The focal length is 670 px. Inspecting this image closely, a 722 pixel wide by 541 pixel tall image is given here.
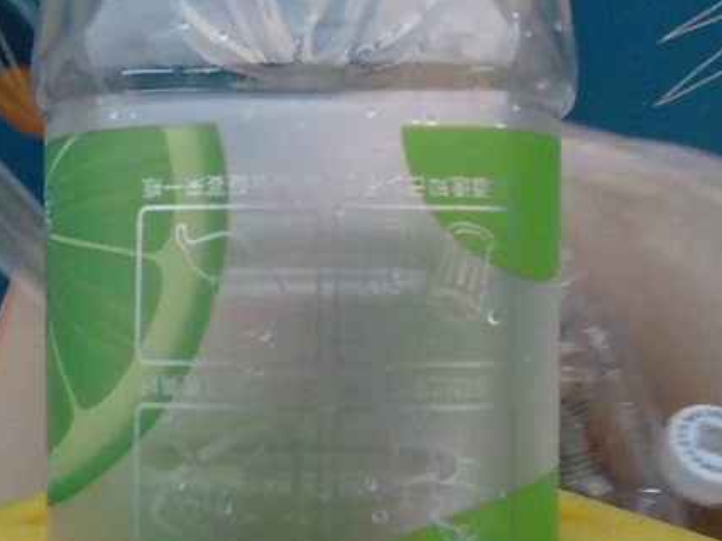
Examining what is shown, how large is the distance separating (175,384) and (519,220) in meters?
0.036

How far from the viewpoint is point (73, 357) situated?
0.204 feet

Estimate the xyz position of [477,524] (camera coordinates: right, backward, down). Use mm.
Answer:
(10, -62, 23)

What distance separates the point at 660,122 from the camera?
0.411m

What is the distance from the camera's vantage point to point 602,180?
240 mm

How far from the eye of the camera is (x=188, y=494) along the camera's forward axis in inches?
2.34

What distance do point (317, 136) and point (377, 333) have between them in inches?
0.76

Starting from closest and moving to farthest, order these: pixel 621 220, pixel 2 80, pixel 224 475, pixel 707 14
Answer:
pixel 224 475, pixel 621 220, pixel 707 14, pixel 2 80

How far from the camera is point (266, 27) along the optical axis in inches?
2.46

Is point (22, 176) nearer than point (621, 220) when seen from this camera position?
No

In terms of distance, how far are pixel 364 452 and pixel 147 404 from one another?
2.0 cm

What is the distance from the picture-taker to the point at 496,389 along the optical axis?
0.064 metres

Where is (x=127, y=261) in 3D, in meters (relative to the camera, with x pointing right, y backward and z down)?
(-0.022, -0.061, -0.001)

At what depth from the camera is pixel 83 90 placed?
6.3cm

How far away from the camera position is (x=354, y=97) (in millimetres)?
62

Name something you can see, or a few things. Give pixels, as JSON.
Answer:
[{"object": "clear lime-labelled bottle", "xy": [300, 283]}]

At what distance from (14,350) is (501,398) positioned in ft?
1.739

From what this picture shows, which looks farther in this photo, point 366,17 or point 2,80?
point 2,80
